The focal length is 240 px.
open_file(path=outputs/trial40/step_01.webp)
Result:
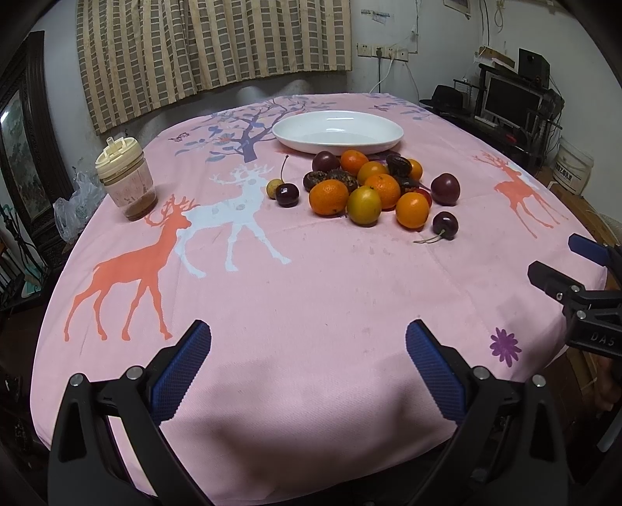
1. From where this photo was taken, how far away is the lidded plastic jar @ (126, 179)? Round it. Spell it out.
Twenty-six centimetres.
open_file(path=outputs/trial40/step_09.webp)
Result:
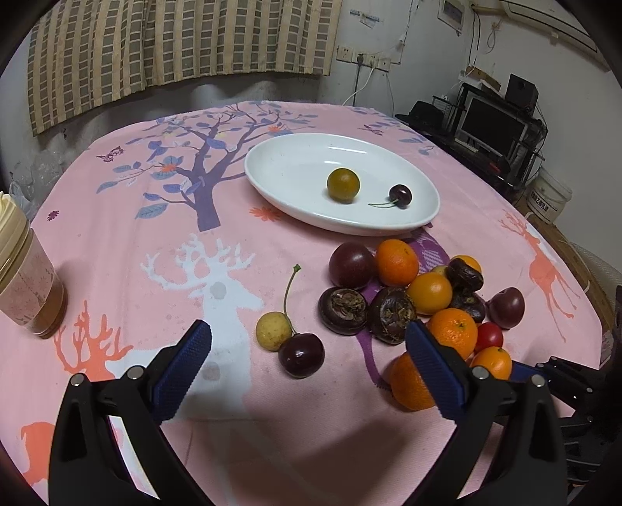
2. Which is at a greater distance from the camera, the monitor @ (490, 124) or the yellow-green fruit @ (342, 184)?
The monitor.
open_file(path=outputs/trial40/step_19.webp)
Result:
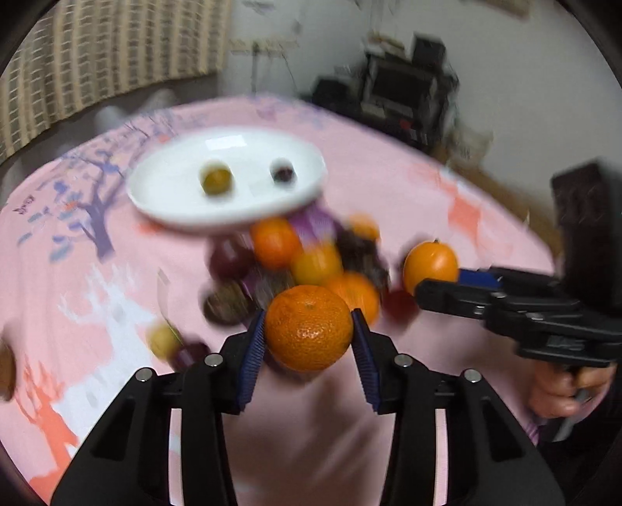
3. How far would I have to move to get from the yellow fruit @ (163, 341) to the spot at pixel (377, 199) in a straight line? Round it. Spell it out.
Twenty-nine centimetres.
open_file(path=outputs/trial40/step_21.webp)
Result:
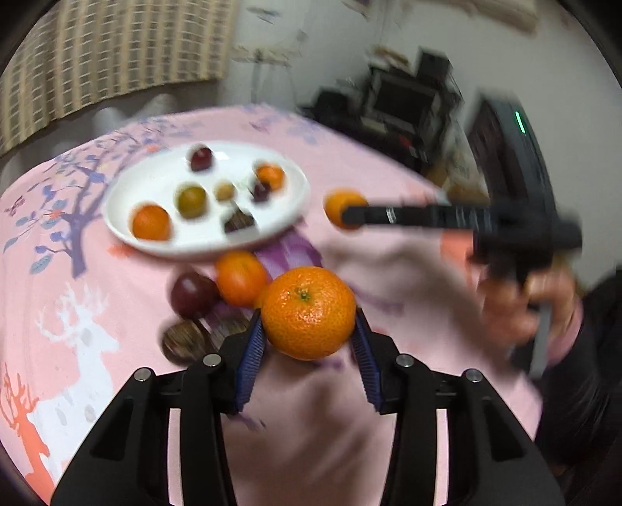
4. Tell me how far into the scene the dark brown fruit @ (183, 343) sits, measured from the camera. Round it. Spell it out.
Thirteen centimetres.
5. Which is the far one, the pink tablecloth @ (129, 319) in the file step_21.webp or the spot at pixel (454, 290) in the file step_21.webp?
The spot at pixel (454, 290) in the file step_21.webp.
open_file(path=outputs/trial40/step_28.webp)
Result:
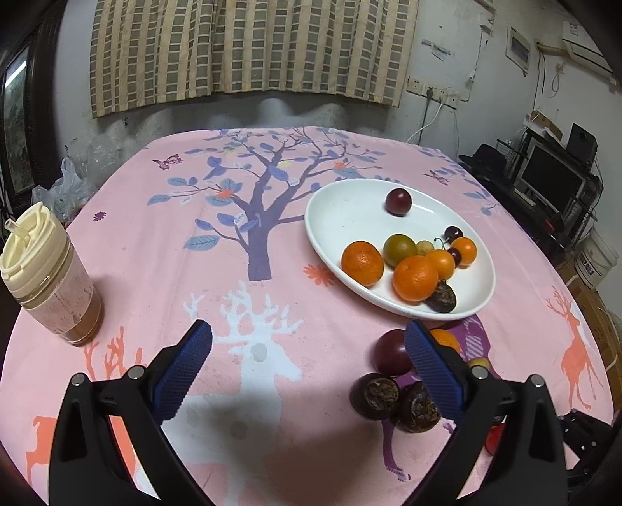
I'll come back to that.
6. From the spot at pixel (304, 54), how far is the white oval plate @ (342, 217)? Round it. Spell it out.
Eighty-one centimetres.
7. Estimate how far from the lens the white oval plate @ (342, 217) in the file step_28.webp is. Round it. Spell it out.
Thirty-two centimetres.
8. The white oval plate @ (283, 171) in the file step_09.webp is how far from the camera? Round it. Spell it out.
Thirty-two centimetres.
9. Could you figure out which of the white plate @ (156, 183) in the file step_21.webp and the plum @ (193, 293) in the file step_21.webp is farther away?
The white plate.
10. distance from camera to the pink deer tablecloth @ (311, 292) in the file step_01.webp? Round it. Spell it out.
Twenty centimetres.
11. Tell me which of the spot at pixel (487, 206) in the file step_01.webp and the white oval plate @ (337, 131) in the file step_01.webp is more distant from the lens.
The white oval plate @ (337, 131) in the file step_01.webp.
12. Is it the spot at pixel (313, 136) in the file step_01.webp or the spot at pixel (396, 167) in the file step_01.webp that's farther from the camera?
The spot at pixel (313, 136) in the file step_01.webp.
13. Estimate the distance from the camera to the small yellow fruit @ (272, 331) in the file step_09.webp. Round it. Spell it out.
Fifteen centimetres.
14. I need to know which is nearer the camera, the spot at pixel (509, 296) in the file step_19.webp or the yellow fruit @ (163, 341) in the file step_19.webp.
The spot at pixel (509, 296) in the file step_19.webp.
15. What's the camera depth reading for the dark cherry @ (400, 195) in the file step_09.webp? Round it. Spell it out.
Twenty-eight centimetres.
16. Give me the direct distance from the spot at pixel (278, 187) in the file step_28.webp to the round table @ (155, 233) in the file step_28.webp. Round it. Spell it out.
Twenty centimetres.
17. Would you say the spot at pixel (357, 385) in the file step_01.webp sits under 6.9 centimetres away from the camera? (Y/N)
N.
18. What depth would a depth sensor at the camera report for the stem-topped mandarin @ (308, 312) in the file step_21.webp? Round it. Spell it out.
Ten centimetres.
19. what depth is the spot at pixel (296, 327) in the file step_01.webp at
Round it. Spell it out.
Eighteen centimetres.
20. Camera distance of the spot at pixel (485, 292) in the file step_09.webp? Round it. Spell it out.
Twenty-one centimetres.
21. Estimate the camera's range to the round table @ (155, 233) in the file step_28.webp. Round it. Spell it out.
Twenty-six centimetres.
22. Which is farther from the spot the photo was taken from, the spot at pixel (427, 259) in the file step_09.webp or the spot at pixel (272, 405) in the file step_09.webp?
The spot at pixel (427, 259) in the file step_09.webp.
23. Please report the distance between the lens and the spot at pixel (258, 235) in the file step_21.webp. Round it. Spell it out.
Twenty centimetres.
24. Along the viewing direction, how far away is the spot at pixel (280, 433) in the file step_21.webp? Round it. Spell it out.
Twelve centimetres.
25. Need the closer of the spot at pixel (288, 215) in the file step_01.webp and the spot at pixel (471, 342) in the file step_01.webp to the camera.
The spot at pixel (471, 342) in the file step_01.webp.
